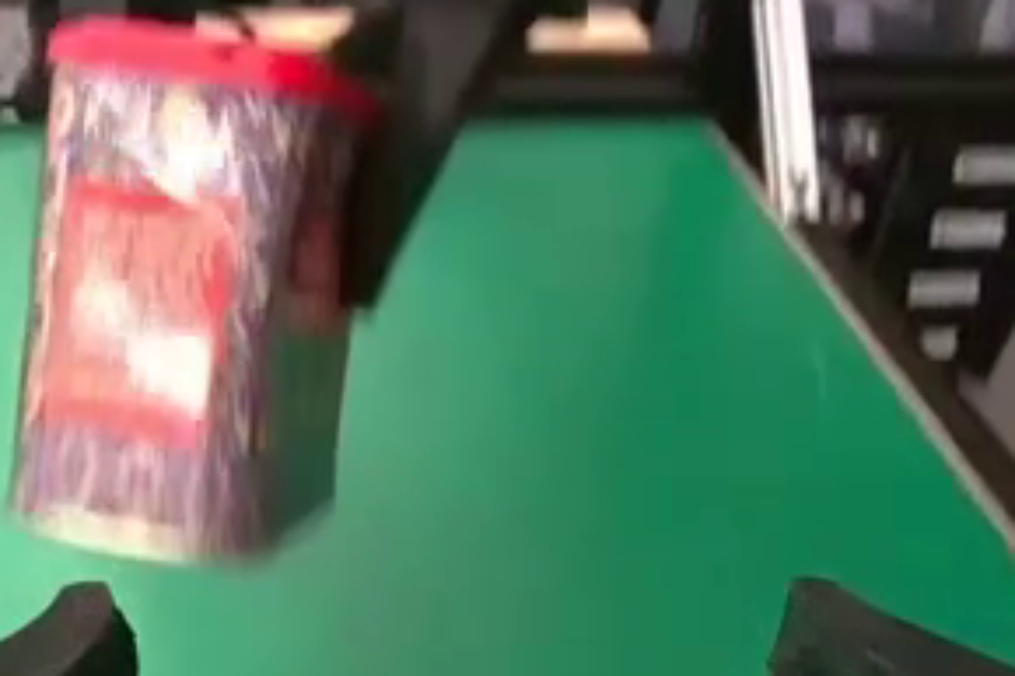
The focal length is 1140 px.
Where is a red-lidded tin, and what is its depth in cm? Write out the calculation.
Location: (190, 341)
Edges: (160, 558), (215, 39)
Size in pixels = sqrt((215 - 160)**2 + (558 - 39)**2) = 522 px
True size ~ 8.2 cm
Distance = focal length * true size / size in pixels = 1140 * 8.2 / 522 = 17.9 cm
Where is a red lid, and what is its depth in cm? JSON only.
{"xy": [145, 47], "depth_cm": 17.4}
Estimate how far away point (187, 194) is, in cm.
17.6
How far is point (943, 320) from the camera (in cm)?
78.3
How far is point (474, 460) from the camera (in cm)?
41.9
